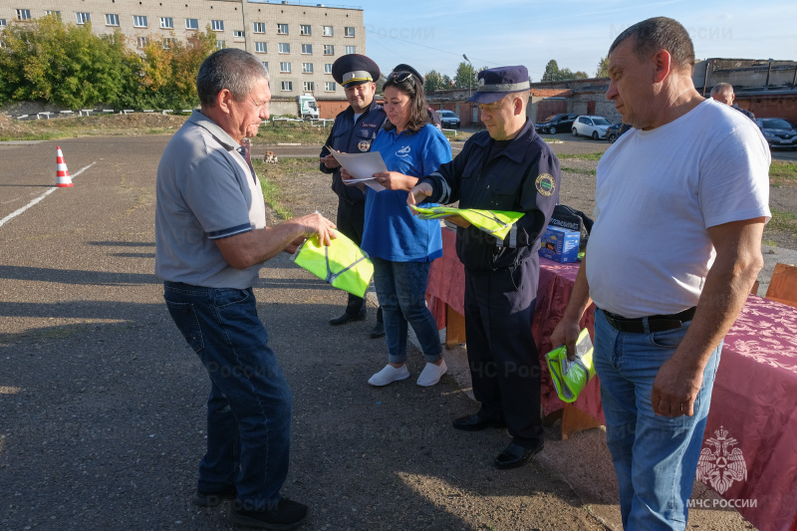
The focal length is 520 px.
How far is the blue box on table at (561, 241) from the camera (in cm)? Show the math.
Endpoints: (540, 239), (579, 248)
Real size ≈ 25.5 cm
Size in pixels = √((579 - 540)² + (248 - 239)²) = 40 px
Distance from the camera = focal length · real size / size in pixels = 520 · 25.5 / 40 = 331.5 cm
